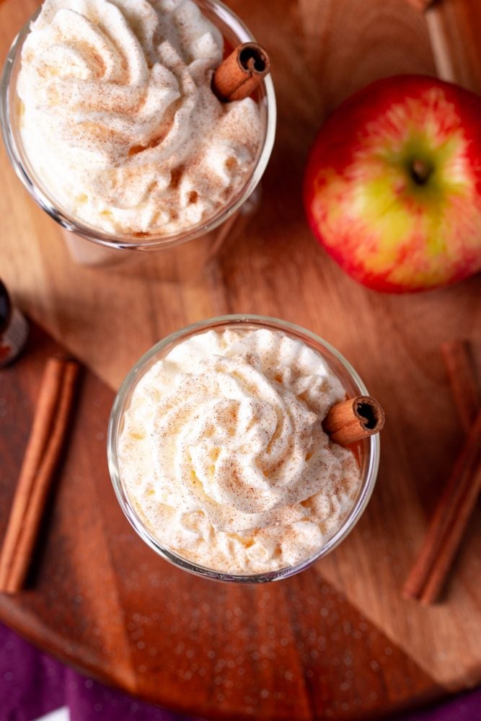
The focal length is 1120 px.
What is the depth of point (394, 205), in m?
0.374
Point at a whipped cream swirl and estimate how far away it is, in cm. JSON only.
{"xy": [237, 450], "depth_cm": 33.2}
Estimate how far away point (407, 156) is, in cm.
37.9
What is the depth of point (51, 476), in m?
0.400
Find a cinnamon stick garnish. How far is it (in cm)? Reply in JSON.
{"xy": [353, 419], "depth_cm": 32.4}
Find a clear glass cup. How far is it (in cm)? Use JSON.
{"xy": [244, 324], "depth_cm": 37.0}
